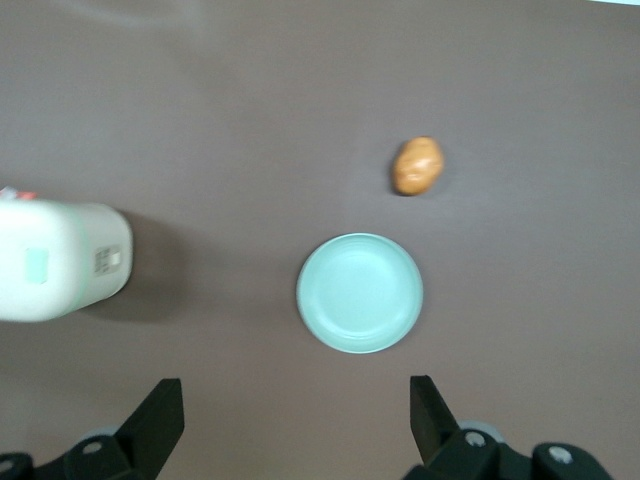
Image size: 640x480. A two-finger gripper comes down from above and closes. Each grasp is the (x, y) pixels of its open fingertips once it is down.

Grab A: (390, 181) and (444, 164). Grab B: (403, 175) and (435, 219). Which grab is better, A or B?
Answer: A

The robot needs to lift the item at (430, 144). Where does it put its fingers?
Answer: [[393, 153], [439, 181]]

